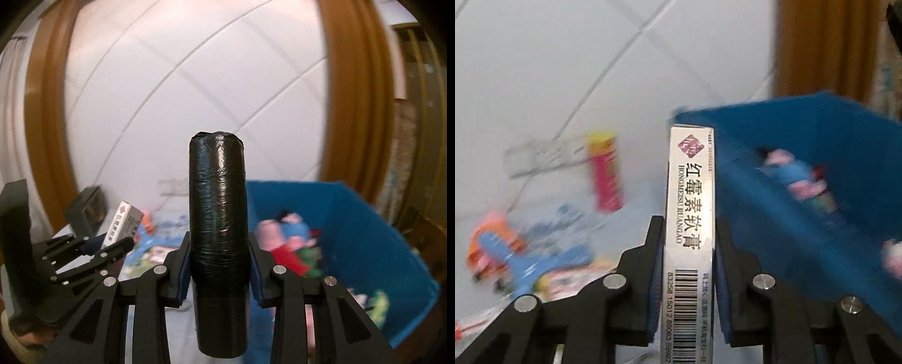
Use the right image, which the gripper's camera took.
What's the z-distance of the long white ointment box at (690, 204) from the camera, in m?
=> 0.105 meters
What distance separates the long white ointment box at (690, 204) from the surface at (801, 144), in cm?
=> 66.2 centimeters
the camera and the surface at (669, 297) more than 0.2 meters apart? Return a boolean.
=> false
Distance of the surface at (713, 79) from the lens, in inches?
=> 32.7 inches
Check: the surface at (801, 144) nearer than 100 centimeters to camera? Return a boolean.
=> true
